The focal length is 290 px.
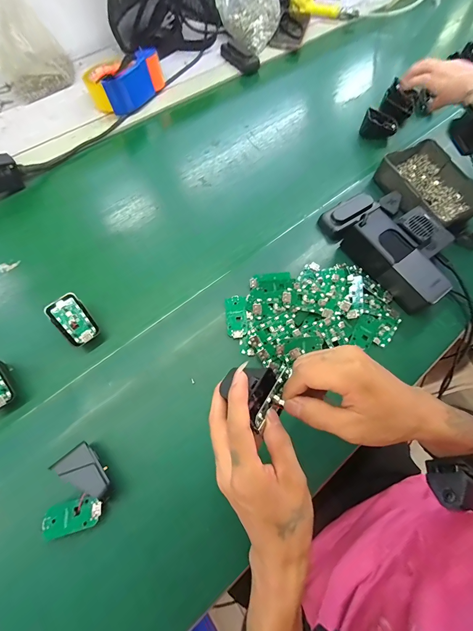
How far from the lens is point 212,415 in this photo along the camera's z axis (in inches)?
9.91

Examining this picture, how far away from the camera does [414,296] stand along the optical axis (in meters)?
0.416

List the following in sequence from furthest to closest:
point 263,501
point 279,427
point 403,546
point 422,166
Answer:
point 422,166, point 403,546, point 279,427, point 263,501

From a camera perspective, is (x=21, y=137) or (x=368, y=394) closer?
(x=368, y=394)

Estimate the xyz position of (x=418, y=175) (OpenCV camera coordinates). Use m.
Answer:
(0.340, -0.261, 0.540)

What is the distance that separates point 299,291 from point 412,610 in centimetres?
38.1

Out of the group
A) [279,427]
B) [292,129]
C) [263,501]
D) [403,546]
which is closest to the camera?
[263,501]

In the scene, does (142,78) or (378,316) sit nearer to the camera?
(378,316)

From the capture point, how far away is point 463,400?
1.143 m

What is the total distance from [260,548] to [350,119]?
0.761 m

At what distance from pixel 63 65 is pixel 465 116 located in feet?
2.611

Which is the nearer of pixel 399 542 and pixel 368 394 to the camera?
pixel 368 394

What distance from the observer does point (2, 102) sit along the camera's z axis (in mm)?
618

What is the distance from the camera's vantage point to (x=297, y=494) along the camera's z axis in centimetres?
22.7

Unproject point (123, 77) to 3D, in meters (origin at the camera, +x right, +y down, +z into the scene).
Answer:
(-0.224, -0.470, 0.572)

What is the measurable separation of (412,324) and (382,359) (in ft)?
0.253

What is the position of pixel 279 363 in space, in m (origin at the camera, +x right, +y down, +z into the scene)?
(0.058, 0.065, 0.392)

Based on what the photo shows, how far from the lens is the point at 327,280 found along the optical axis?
0.428 metres

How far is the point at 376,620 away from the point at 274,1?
113.9 centimetres

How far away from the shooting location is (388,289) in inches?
17.60

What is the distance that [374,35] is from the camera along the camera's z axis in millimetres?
789

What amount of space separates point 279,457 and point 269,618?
0.392 ft

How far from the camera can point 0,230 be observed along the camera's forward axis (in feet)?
1.939
